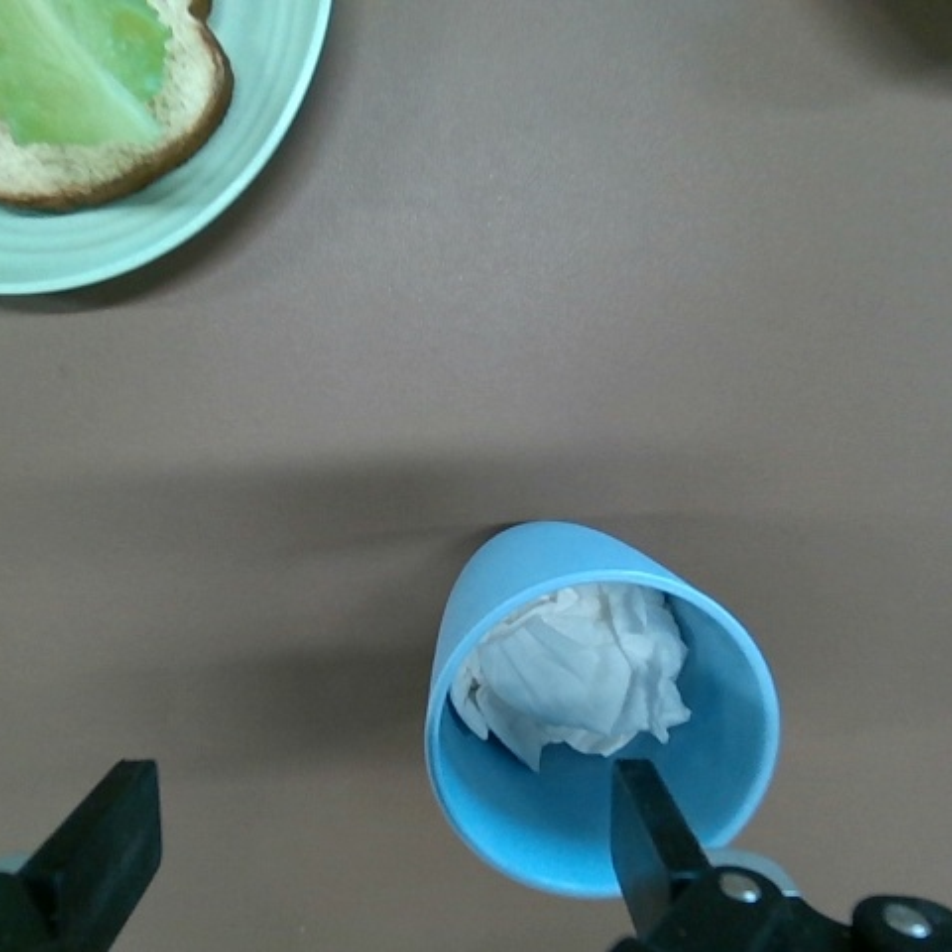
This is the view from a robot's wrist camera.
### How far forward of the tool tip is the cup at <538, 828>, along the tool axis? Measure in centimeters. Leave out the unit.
3.1

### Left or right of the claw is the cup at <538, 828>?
right

